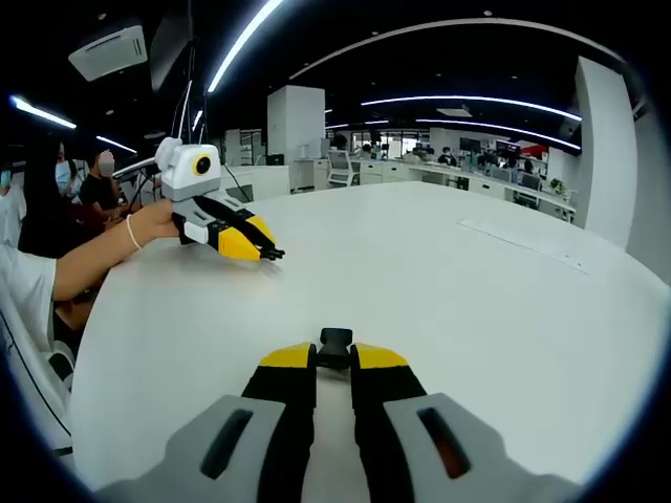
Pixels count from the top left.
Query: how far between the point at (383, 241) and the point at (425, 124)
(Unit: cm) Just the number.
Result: 616
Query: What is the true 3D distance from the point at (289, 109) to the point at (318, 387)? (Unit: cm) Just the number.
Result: 494
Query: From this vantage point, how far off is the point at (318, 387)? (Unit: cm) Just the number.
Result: 12
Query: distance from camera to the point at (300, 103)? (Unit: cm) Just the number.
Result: 398
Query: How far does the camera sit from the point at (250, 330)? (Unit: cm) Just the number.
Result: 16
